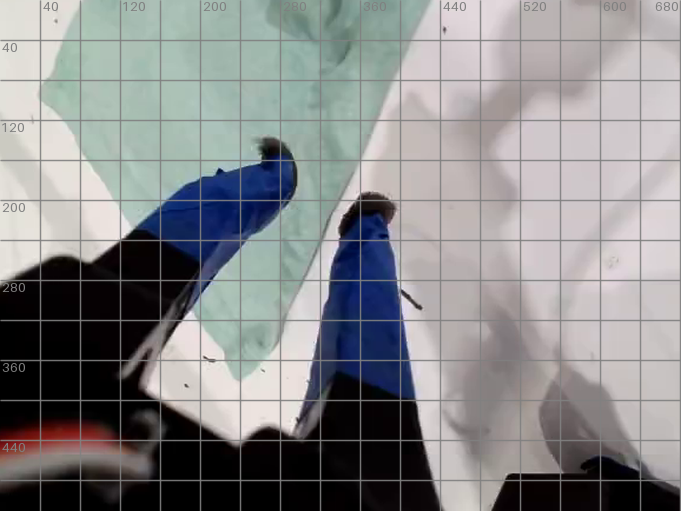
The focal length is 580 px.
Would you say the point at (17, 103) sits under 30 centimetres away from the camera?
nope
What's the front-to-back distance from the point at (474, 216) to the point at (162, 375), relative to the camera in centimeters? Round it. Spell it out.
thirteen centimetres
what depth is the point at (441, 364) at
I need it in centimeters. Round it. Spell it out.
thirty centimetres
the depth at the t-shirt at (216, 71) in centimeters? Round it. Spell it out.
thirty-four centimetres
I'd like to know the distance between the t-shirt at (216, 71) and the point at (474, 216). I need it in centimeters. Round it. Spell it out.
seventeen centimetres
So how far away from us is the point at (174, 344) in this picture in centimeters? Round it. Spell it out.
forty centimetres
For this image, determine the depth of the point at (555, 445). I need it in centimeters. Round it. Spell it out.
twenty-eight centimetres
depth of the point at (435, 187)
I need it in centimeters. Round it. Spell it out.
twenty-nine centimetres
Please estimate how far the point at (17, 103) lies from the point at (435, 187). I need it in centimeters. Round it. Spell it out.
thirty-three centimetres
